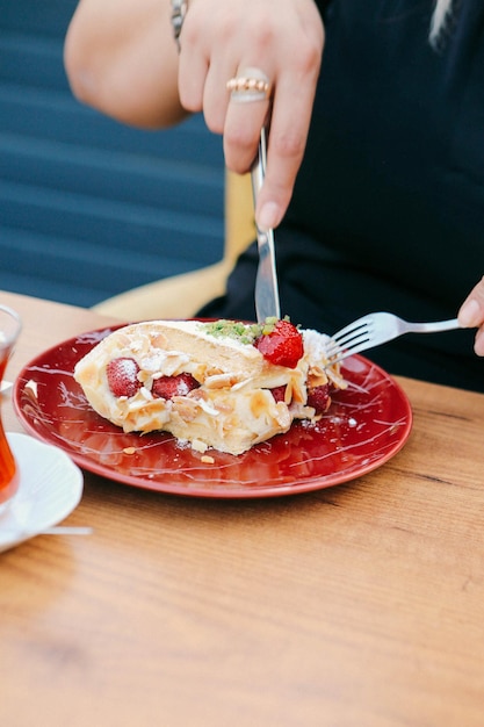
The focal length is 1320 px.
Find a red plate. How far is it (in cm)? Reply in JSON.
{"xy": [229, 475], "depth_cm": 64.8}
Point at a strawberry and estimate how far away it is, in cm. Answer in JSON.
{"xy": [281, 344], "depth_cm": 69.2}
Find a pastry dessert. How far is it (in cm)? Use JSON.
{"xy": [209, 380], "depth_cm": 68.8}
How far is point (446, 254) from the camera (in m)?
0.848
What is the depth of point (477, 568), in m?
0.604
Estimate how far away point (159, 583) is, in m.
0.572
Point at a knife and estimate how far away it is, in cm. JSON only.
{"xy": [265, 247], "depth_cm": 74.0}
